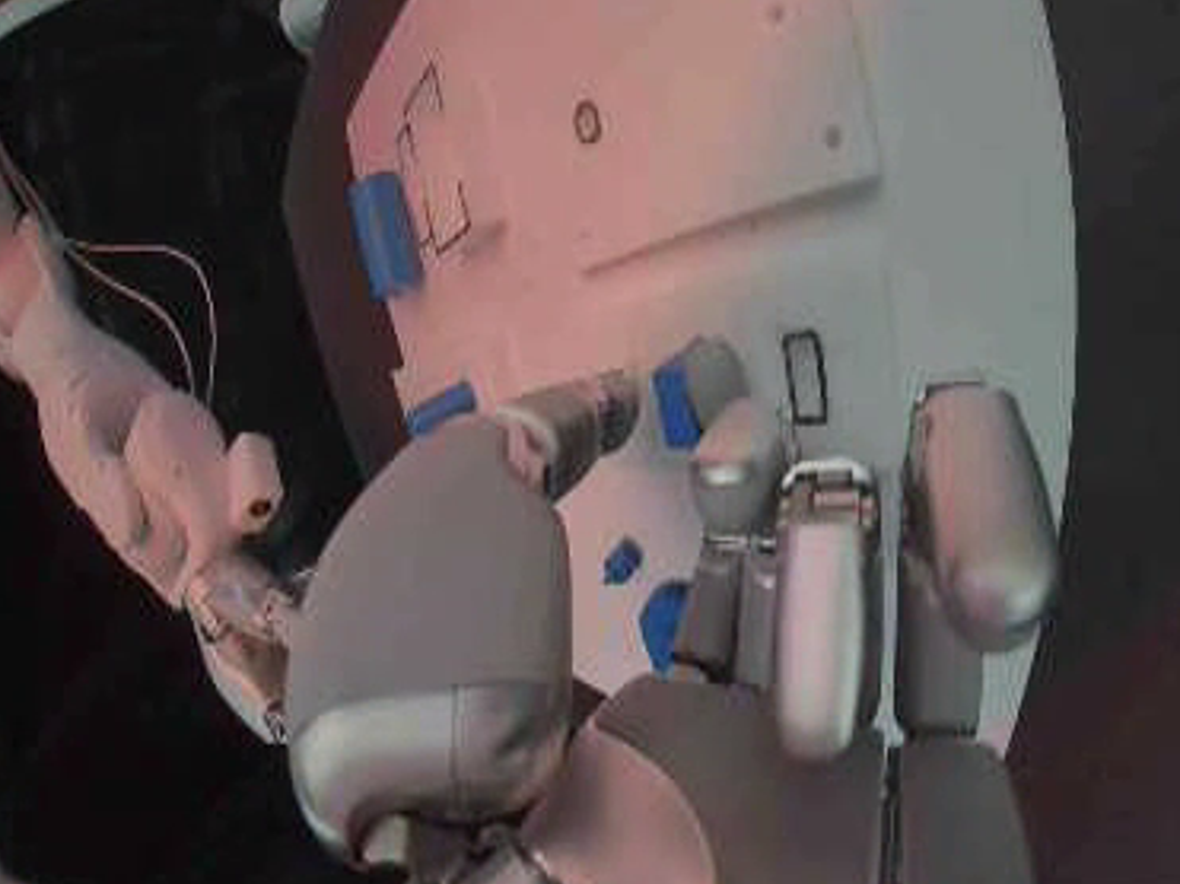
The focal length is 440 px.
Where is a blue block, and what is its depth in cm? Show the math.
Location: (380, 214)
Edge pixels: (371, 175), (400, 289)
Apparent size = sqrt((400 - 371)**2 + (289 - 175)**2) = 118 px
Real size ~ 6.4 cm
Distance = focal length * real size / apparent size = 440 * 6.4 / 118 = 23.9 cm
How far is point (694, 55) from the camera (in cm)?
11.2
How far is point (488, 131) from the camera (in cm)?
18.0
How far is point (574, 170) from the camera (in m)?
0.155
